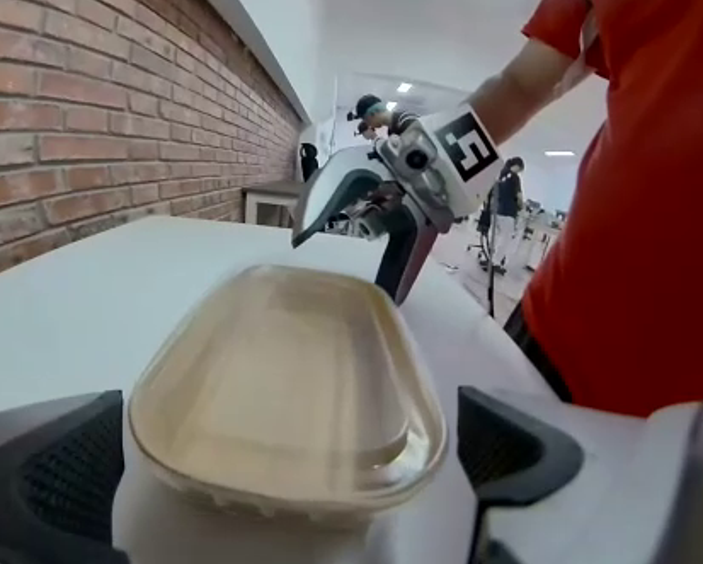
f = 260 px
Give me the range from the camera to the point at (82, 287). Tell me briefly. 0.183 m or so.
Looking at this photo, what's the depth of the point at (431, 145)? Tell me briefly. About 0.202 m.
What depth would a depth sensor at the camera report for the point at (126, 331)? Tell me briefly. 0.154 m, roughly.
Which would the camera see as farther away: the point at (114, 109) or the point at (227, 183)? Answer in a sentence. I'd go with the point at (227, 183).
